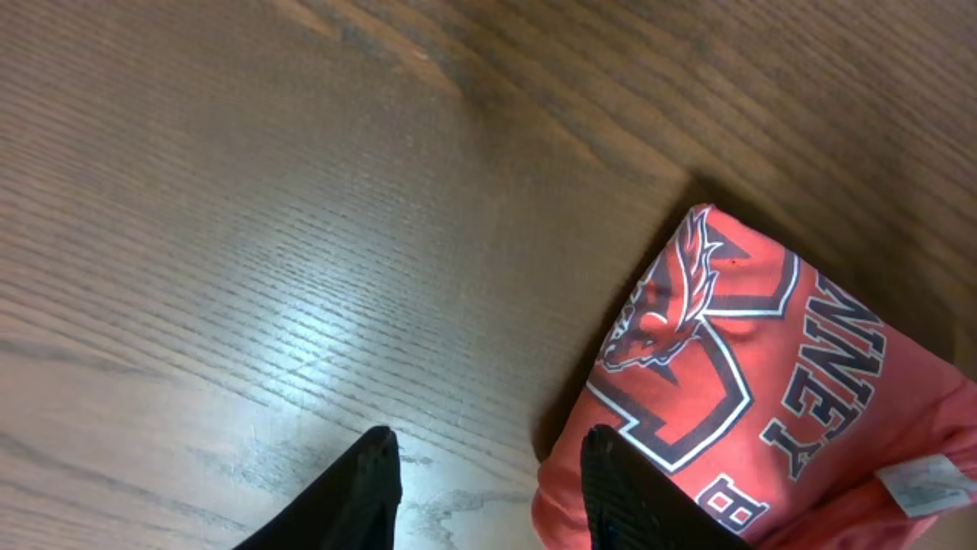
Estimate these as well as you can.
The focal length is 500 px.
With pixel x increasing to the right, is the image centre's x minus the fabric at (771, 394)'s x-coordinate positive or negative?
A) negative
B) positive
A)
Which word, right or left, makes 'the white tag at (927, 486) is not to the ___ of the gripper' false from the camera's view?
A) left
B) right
B)
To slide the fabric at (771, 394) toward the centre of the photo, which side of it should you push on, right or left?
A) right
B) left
A)
